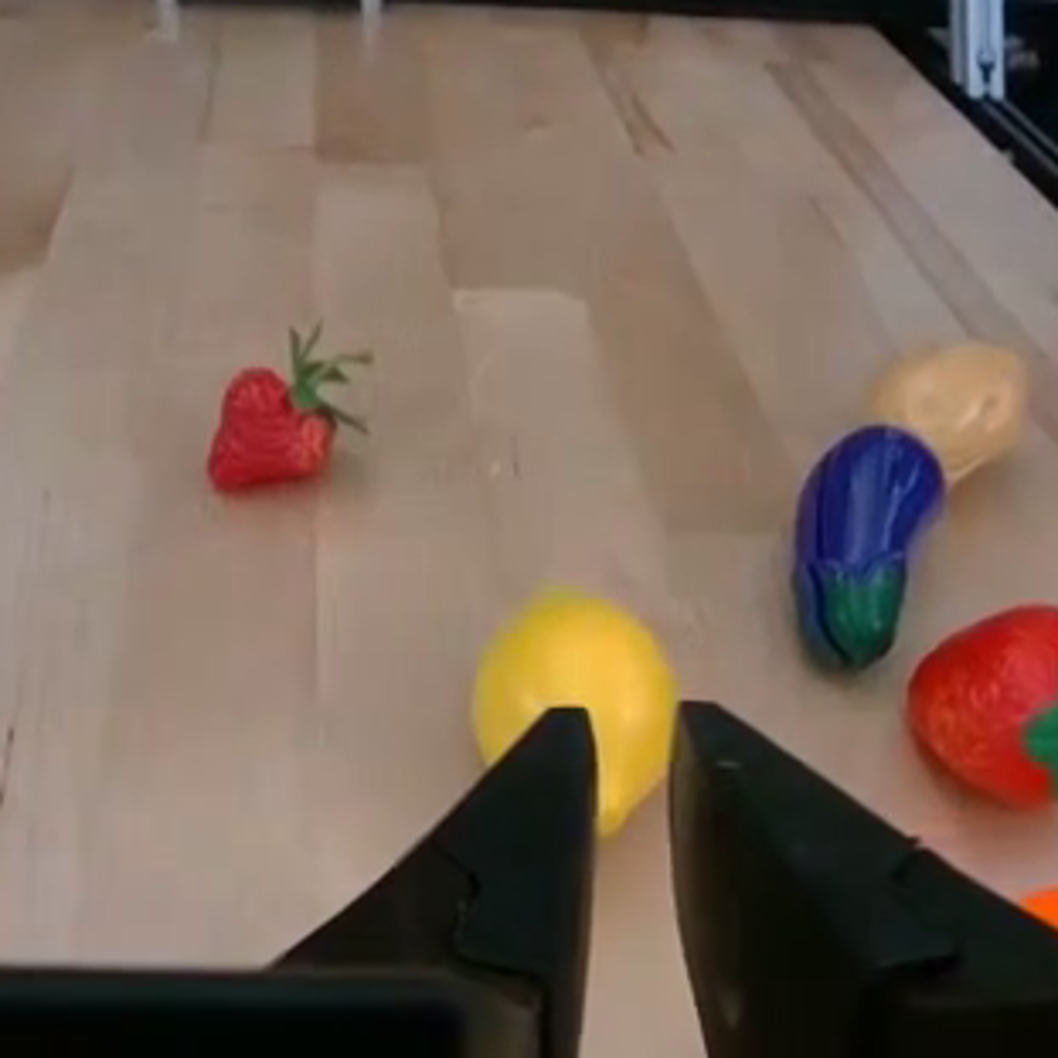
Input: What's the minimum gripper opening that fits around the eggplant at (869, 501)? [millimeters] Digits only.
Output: 29
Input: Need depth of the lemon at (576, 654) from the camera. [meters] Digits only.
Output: 0.219
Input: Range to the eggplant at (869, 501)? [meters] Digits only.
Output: 0.280
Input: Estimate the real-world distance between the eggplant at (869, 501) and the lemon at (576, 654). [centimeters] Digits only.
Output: 10.5
